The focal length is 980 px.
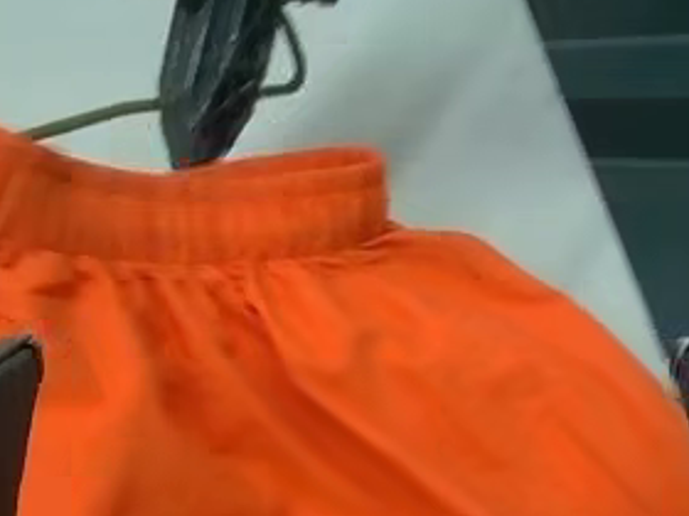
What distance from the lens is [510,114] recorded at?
46.9 cm

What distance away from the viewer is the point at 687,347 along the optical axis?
0.351 ft

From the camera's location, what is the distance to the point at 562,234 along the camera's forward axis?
389 mm

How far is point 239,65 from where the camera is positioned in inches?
13.07

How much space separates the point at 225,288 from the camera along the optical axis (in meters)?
0.275

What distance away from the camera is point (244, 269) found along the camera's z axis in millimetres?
284

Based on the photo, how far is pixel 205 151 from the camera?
0.341 metres

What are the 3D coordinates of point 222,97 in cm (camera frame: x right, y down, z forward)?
(-4.2, -5.5, 33.3)

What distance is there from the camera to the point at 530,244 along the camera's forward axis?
38.9 cm

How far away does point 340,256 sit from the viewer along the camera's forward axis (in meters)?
0.299

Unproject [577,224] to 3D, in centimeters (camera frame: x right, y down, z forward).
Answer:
(9.0, -1.3, 39.3)
